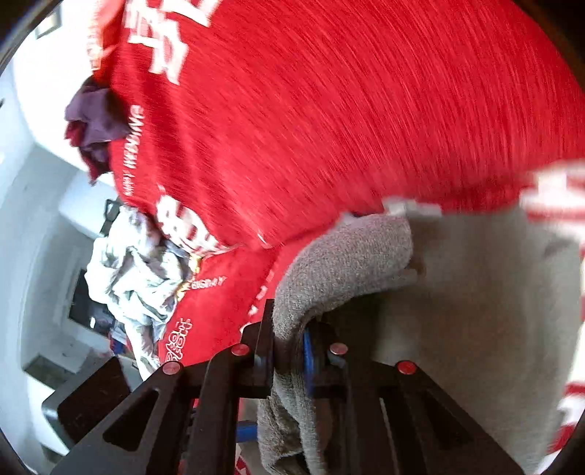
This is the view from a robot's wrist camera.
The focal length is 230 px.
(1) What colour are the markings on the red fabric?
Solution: White
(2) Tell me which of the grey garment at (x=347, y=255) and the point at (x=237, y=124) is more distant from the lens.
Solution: The point at (x=237, y=124).
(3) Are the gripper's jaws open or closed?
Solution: The jaws are nearly closed, with fabric between them.
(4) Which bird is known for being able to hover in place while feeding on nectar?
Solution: The hummingbird
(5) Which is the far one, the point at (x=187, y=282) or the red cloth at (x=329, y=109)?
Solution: The point at (x=187, y=282).
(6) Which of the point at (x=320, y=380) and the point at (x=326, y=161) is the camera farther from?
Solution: The point at (x=326, y=161).
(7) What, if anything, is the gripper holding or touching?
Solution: Grey fabric
